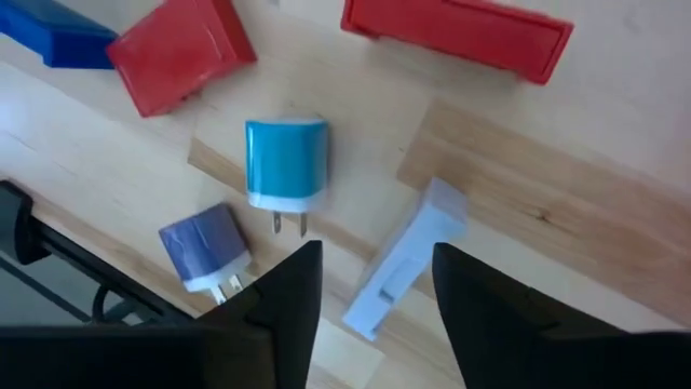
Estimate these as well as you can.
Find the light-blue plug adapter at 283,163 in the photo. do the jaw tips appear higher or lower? lower
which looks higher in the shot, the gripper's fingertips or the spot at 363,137 the spot at 363,137
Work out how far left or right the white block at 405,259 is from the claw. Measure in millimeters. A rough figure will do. right 10 millimeters
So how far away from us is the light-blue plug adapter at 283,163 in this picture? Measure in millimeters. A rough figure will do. approx. 133 millimeters
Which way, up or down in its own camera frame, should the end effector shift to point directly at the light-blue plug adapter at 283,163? up
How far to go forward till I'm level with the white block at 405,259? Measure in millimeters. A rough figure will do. approx. 11 millimeters
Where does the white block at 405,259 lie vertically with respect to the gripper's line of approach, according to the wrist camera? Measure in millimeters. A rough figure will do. down 8 millimeters
